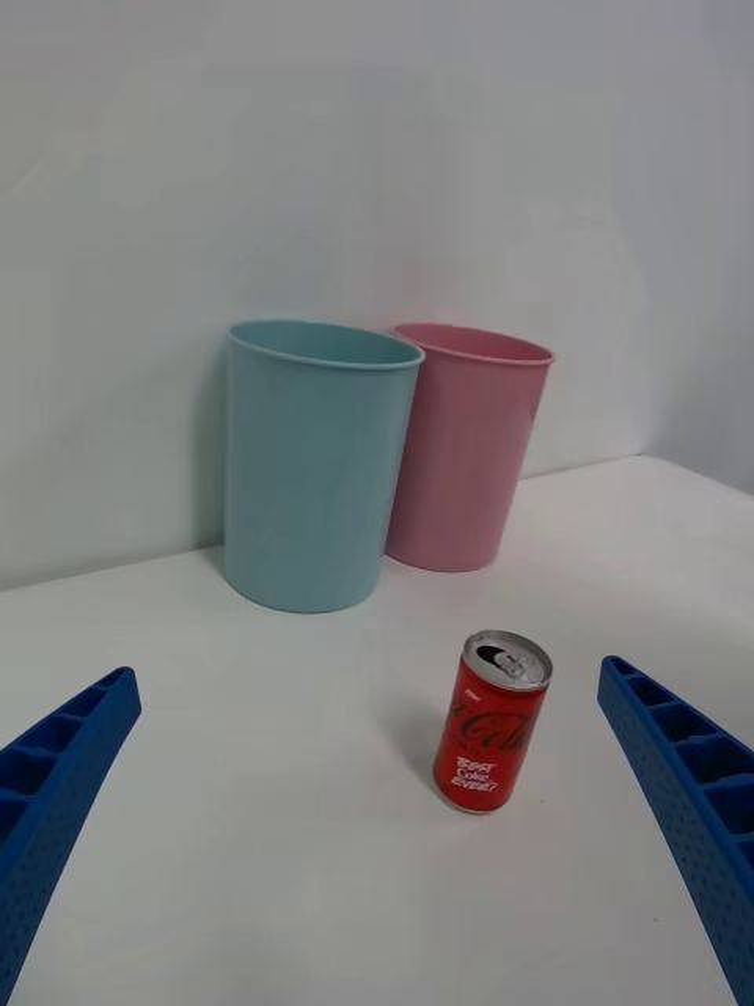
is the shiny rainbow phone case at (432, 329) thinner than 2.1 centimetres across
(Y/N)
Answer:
I can't see the shiny rainbow phone case here.
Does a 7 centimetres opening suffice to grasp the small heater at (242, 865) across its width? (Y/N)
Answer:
There isn't a small heater in this view.
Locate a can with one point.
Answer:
(492, 744)
